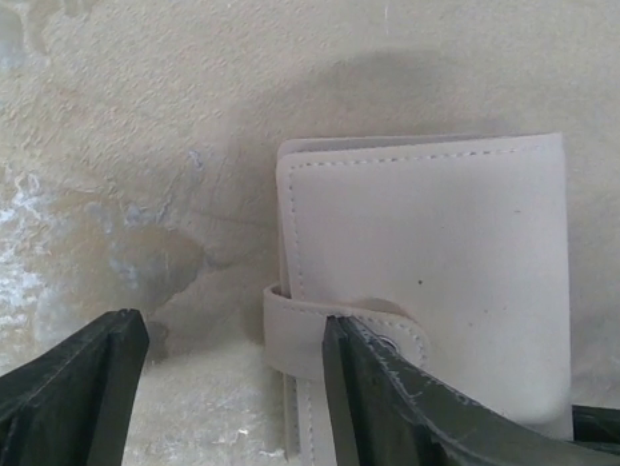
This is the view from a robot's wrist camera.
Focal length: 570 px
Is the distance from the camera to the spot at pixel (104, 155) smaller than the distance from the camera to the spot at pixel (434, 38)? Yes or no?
Yes.

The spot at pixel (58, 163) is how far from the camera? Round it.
Seen from the camera, the spot at pixel (58, 163) lies at a depth of 15 centimeters.

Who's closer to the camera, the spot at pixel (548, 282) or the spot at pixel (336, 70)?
Looking at the spot at pixel (548, 282) and the spot at pixel (336, 70), what sits nearer the lens is the spot at pixel (548, 282).

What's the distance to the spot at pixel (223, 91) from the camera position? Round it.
Seen from the camera, the spot at pixel (223, 91) lies at a depth of 16 centimeters.

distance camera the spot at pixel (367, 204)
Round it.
The spot at pixel (367, 204) is at a depth of 15 centimeters.

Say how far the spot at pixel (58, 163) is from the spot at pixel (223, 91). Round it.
A straight line from the spot at pixel (58, 163) to the spot at pixel (223, 91) would be 5 centimeters long.

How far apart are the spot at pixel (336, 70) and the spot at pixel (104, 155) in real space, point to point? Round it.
The 3D distance between the spot at pixel (336, 70) and the spot at pixel (104, 155) comes to 7 centimeters.

